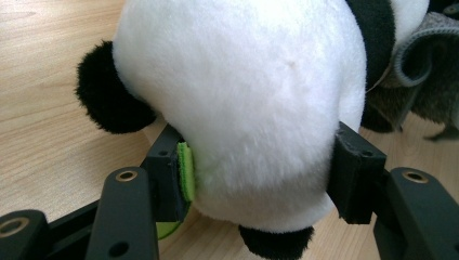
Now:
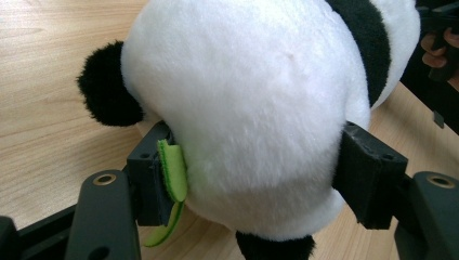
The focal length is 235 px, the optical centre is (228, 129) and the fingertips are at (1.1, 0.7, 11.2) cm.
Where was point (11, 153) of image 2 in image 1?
[10, 137]
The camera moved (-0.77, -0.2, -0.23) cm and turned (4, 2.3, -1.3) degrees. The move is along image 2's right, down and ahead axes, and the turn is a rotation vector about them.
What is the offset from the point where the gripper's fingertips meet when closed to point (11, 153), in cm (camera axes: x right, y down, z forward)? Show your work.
Match in image 1: (10, 137)
Lens distortion: small
Corrected for the turn = (10, 137) rotated by (-4, -2.3, 1.3) degrees = (-10, 149)
Parallax in x = -10 - 11 = -21 px
Pixels from centre = -10 - 228 = -238 px
Depth = (focal length · move right - pixels from centre · move ahead) / parallax = (235 · (-0.77) - (-238) · (-0.23)) / (-21) = (-180.95 - 54.74) / (-21) = -235.69 / (-21) = 11.2 cm
Right of the camera = (x - centre x) · depth / focal length = (11 - 228) · 11.2 / 235 = -10.3 cm
Down from the camera = (y - centre y) · depth / focal length = (153 - 129) · 11.2 / 235 = 1.1 cm
Offset = (right, down, depth) - fingertips = (-10.3, 1.1, 11.2) - (1.1, 0.7, 11.2) = (-11.4, 0.4, 0.0) cm
Would closing now pinch that exact spot? no
